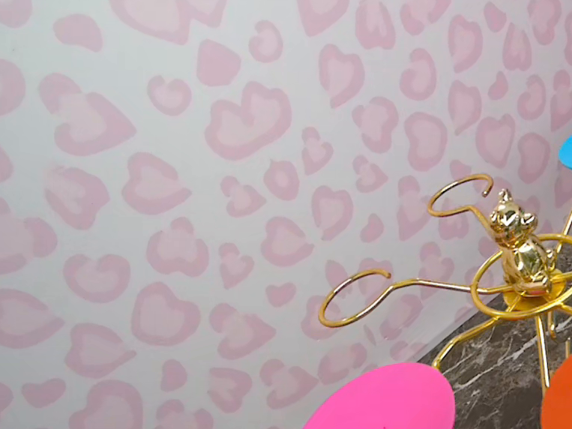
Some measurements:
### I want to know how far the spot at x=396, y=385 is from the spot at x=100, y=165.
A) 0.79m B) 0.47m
B

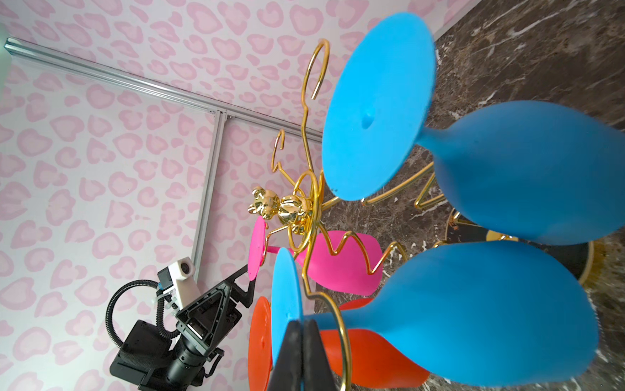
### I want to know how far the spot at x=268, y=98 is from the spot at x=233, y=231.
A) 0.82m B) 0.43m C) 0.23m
B

